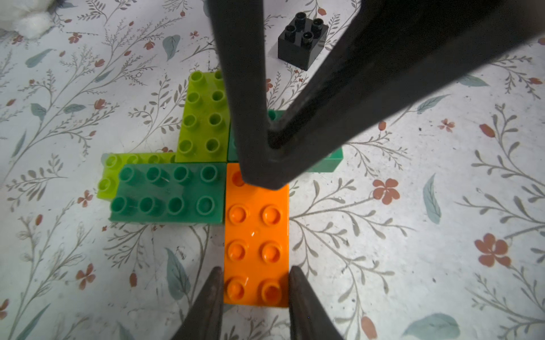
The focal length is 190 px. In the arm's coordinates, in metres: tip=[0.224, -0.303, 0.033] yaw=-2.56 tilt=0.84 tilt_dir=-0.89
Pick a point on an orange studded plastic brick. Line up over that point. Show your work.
Orange studded plastic brick: at (255, 235)
Where the gripper would land: (259, 275)
Error right in the image: about 0.000 m
Error up in the image: about 0.017 m
Image right, in the arm's axes = (cos(yaw), sin(yaw)) = (cos(-2.56), sin(-2.56)) = (-0.836, -0.549)
Image up, in the arm's axes = (-sin(yaw), cos(yaw)) = (0.549, -0.836)
Move = error right * image right + error up * image up = 0.000 * (-0.836, -0.549) + 0.017 * (0.549, -0.836) = (0.009, -0.014) m
Target = tip + move = (0.224, -0.303) + (0.009, -0.014) = (0.233, -0.317) m
Length of the move = sqrt(0.009^2 + (-0.014)^2) = 0.017 m
Lined up before moving (within 0.02 m)? 0.017 < 0.02, so yes
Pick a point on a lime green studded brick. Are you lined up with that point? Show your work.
Lime green studded brick: at (204, 118)
Where the gripper would land: (259, 275)
Error right in the image: about -0.030 m
Error up in the image: about 0.077 m
Image right, in the arm's axes = (cos(yaw), sin(yaw)) = (cos(-2.56), sin(-2.56)) = (-0.836, -0.549)
Image up, in the arm's axes = (-sin(yaw), cos(yaw)) = (0.549, -0.836)
Move = error right * image right + error up * image up = -0.030 * (-0.836, -0.549) + 0.077 * (0.549, -0.836) = (0.067, -0.048) m
Target = tip + move = (0.224, -0.303) + (0.067, -0.048) = (0.291, -0.351) m
Length of the move = sqrt(0.067^2 + (-0.048)^2) = 0.082 m
Lined up (within 0.02 m)? 0.082 >= 0.02, so no
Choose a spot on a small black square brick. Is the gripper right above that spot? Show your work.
Small black square brick: at (301, 44)
Where the gripper would land: (259, 275)
Error right in the image: about 0.033 m
Error up in the image: about 0.150 m
Image right, in the arm's axes = (cos(yaw), sin(yaw)) = (cos(-2.56), sin(-2.56)) = (-0.836, -0.549)
Image up, in the arm's axes = (-sin(yaw), cos(yaw)) = (0.549, -0.836)
Move = error right * image right + error up * image up = 0.033 * (-0.836, -0.549) + 0.150 * (0.549, -0.836) = (0.055, -0.144) m
Target = tip + move = (0.224, -0.303) + (0.055, -0.144) = (0.279, -0.447) m
Length of the move = sqrt(0.055^2 + (-0.144)^2) = 0.154 m
Lined up (within 0.02 m)? 0.154 >= 0.02, so no
